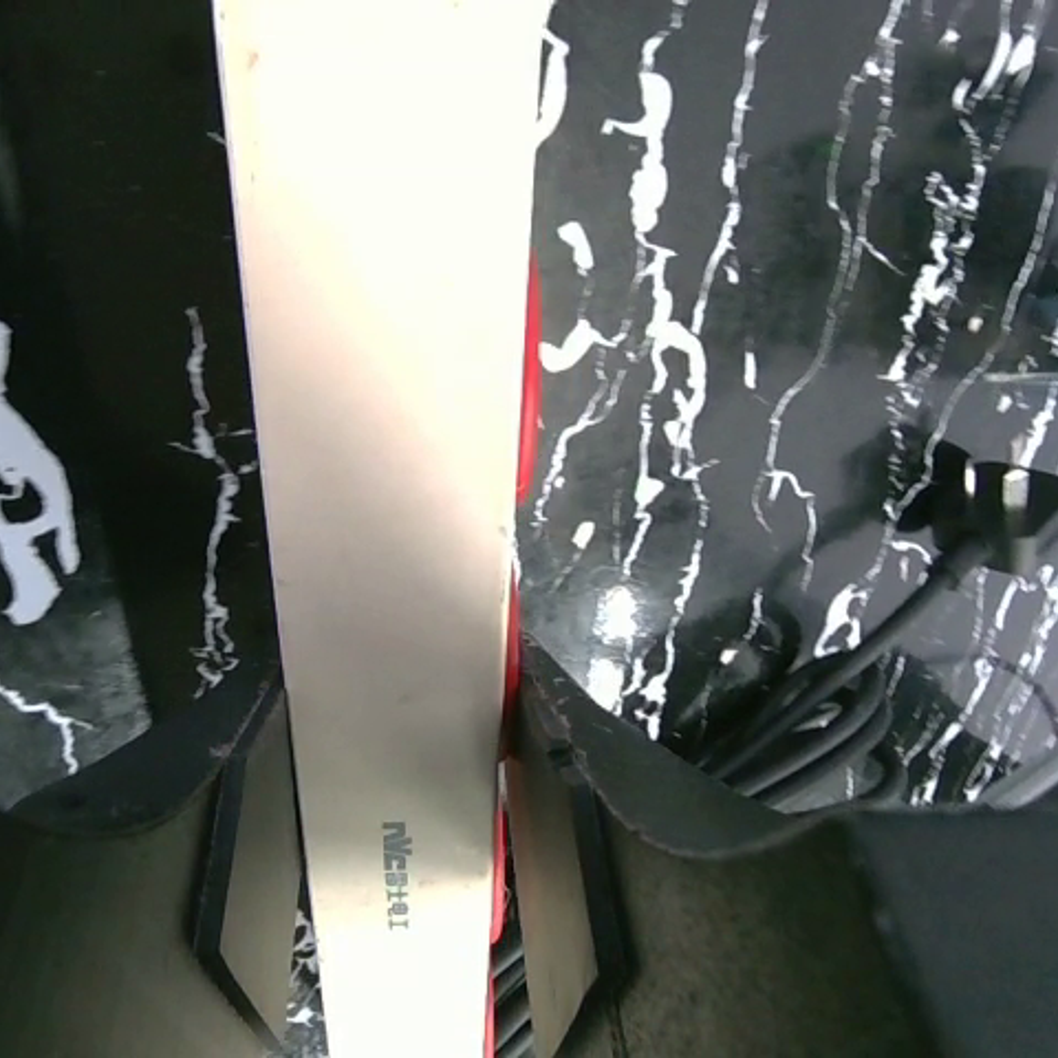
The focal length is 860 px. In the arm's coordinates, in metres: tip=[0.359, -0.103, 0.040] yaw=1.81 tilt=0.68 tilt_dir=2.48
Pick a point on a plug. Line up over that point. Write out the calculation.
Plug: pixel (1003, 508)
Going straight down, the gripper lands at: (333, 577)
Gap right in the image ≈ 0.229 m
Gap up in the image ≈ -0.028 m (measured in the arm's xy plane; from this camera angle, the point appears above the landing spot)
Image right, in the arm's axes = (cos(yaw), sin(yaw)) = (cos(1.81), sin(1.81)) = (-0.237, 0.972)
Image up, in the arm's axes = (-sin(yaw), cos(yaw)) = (-0.972, -0.237)
Move = gap right · image right + gap up · image up = 0.229 · (-0.237, 0.972) + (-0.028) · (-0.972, -0.237) = (-0.027, 0.229) m
New position = tip + move = (0.359, -0.103) + (-0.027, 0.229) = (0.332, 0.126) m
Length of the move = √((-0.027)² + 0.229²) = 0.231 m
Lined up before moving (within 0.02 m)? 0.231 ≥ 0.02, so no
